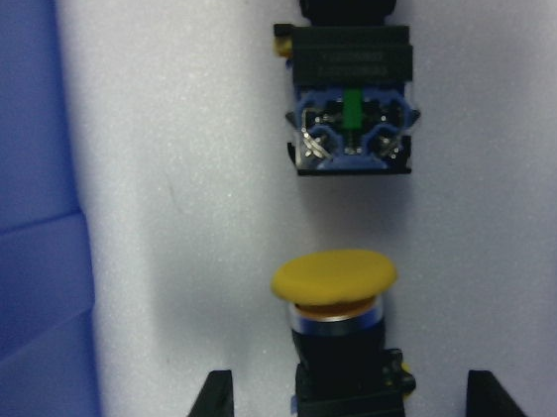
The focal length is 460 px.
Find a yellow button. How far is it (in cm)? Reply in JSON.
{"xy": [324, 278], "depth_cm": 14.5}
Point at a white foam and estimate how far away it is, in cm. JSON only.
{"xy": [196, 204], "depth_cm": 16.1}
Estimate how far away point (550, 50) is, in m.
0.16
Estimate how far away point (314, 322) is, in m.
0.14
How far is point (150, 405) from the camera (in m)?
0.17
